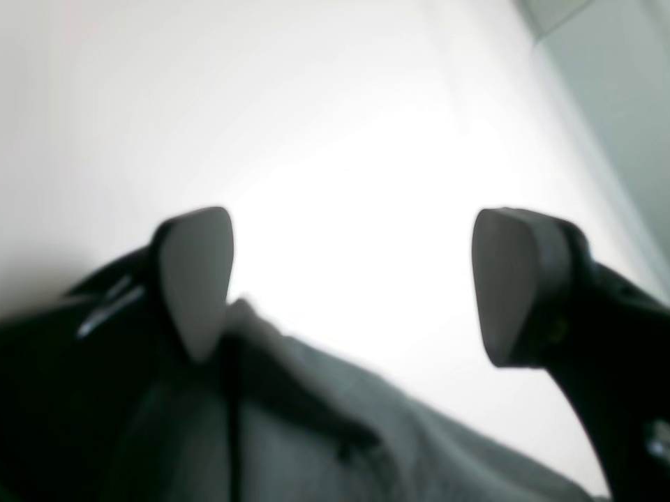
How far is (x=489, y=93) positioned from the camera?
37.2cm

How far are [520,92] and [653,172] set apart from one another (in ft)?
0.738

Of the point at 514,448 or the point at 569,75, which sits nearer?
the point at 514,448

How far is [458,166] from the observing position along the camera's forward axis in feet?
0.994

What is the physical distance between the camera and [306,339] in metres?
0.180

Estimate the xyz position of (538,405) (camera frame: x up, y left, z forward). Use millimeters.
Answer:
(-115, -152, 272)

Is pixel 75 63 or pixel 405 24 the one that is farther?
pixel 405 24

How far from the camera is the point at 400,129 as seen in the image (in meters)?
0.276

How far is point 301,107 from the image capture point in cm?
22.8

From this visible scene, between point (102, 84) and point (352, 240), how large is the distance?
139 mm

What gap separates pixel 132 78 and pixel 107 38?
20 millimetres

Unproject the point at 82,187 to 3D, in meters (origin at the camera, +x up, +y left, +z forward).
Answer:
(0.025, 0.098, 0.153)

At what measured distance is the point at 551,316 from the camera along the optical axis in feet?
0.233

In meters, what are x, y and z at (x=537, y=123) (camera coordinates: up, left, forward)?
(0.145, -0.231, 0.420)

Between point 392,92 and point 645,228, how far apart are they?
476mm

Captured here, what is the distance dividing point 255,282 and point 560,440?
0.261m

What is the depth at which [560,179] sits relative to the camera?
41.0 cm

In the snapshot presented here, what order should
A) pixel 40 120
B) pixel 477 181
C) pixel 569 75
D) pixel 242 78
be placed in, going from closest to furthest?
1. pixel 40 120
2. pixel 242 78
3. pixel 477 181
4. pixel 569 75

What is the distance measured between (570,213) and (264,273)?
36.6 centimetres

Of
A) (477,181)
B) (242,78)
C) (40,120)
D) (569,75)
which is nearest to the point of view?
(40,120)

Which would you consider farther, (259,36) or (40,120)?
(259,36)

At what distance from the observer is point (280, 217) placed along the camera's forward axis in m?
0.199

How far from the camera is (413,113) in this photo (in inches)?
11.37
